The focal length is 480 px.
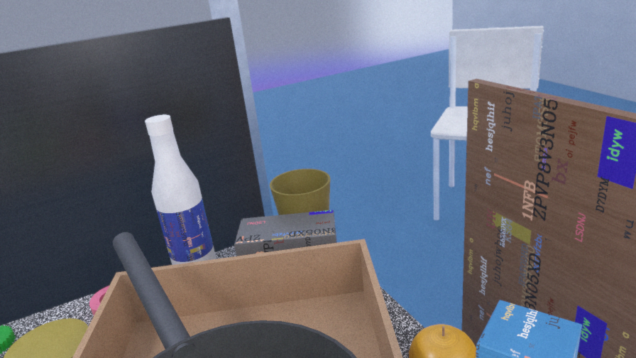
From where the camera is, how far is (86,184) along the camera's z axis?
89.2 centimetres

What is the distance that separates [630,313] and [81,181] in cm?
93.3

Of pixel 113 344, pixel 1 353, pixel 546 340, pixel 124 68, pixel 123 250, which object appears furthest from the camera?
pixel 124 68

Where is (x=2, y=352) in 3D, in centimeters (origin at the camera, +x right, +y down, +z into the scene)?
(-38.0, 20.9, 57.3)

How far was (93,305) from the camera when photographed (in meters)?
0.607

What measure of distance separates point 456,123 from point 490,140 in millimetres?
1466

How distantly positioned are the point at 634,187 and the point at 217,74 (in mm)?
719

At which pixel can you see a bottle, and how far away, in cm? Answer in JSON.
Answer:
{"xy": [177, 197], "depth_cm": 59.9}

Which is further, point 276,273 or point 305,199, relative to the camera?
point 305,199

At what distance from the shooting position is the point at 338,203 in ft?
8.664

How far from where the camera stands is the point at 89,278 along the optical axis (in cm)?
95.4

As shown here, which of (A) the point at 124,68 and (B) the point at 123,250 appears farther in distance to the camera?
(A) the point at 124,68

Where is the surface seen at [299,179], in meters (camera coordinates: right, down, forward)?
(-0.027, 0.001, 0.721)

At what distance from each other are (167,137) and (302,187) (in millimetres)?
223

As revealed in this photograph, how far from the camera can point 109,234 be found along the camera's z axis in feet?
3.093

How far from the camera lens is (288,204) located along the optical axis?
65.2cm

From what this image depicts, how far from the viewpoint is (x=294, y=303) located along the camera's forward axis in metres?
0.593

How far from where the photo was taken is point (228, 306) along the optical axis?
1.947 ft
